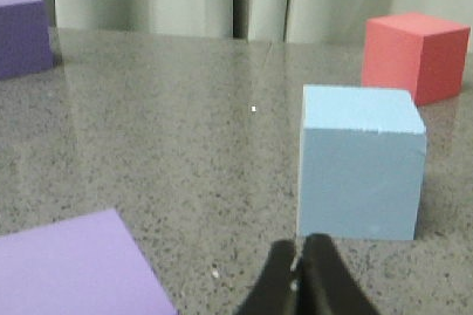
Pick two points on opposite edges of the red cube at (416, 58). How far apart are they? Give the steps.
Real span: about 8.4 cm
Endpoints: (364, 50), (464, 66)
Span in the image = sqrt((464 - 364)^2 + (66 - 50)^2) = 101 px
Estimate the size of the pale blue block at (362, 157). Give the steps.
Real span: about 8.0 cm
Endpoints: (359, 237), (366, 88)
Span in the image = sqrt((366 - 359)^2 + (237 - 88)^2) = 149 px
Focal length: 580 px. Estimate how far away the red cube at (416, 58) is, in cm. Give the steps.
Depth = focal length * real span / span in the image = 580 * 8.4 / 101 = 48.2 cm
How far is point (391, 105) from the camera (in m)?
0.300
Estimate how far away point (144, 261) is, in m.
0.171
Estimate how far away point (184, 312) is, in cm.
23.9
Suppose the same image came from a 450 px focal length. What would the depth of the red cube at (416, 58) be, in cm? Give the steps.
Depth = focal length * real span / span in the image = 450 * 8.4 / 101 = 37.4 cm
